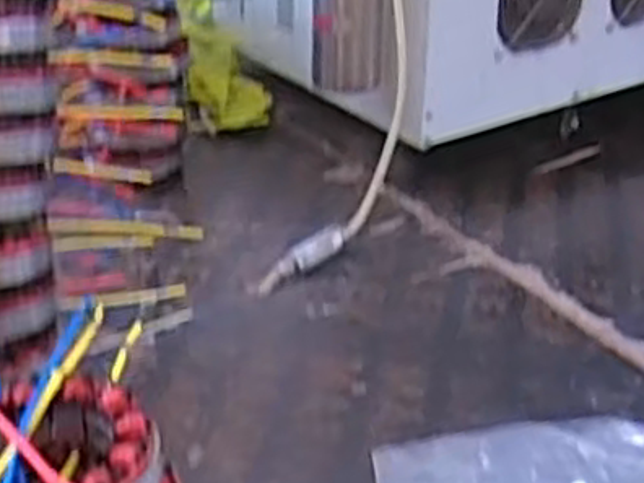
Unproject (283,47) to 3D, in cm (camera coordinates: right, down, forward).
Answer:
(-3.9, -19.8, 109.0)

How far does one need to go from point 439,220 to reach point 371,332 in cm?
17.5

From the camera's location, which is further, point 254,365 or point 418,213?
point 418,213

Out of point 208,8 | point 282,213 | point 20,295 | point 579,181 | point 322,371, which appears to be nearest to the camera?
point 20,295

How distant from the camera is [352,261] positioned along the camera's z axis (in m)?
0.86

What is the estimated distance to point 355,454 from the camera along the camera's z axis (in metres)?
0.66

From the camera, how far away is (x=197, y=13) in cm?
118.6

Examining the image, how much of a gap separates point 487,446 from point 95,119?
461 mm

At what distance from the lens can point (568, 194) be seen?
3.250ft

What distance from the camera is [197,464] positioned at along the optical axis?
0.66 meters

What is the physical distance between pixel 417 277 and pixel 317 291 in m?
0.08

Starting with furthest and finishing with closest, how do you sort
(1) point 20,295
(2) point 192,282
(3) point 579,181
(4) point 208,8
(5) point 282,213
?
(4) point 208,8 > (3) point 579,181 > (5) point 282,213 > (2) point 192,282 > (1) point 20,295

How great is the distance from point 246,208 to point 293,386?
0.853 feet

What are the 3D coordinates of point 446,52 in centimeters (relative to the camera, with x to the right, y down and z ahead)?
(10.9, -16.5, 92.5)

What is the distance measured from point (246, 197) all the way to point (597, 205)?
0.33m

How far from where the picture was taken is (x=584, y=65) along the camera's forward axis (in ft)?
3.41

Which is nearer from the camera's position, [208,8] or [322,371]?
[322,371]

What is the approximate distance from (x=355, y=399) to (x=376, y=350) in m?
0.06

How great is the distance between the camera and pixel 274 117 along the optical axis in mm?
1090

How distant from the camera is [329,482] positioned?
641 mm

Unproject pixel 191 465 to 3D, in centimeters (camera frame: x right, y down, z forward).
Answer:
(-7.6, 13.2, 65.5)

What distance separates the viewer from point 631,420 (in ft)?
2.21

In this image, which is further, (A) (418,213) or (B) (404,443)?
(A) (418,213)
